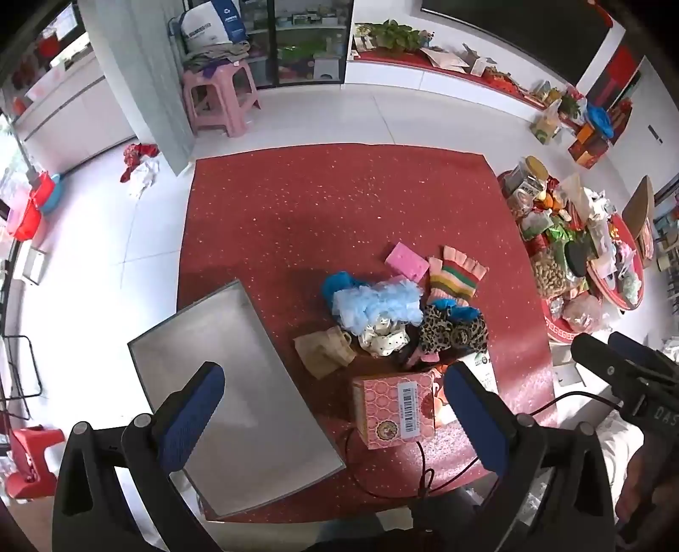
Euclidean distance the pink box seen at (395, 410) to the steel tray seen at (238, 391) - 185 mm.
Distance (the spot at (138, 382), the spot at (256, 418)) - 932 mm.
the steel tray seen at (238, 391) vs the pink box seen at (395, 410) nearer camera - The pink box.
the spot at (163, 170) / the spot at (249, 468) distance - 1530 mm.
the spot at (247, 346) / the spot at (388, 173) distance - 450 mm.
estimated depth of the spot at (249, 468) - 262 mm.
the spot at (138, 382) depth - 818 mm.
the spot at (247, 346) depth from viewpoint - 302 mm.
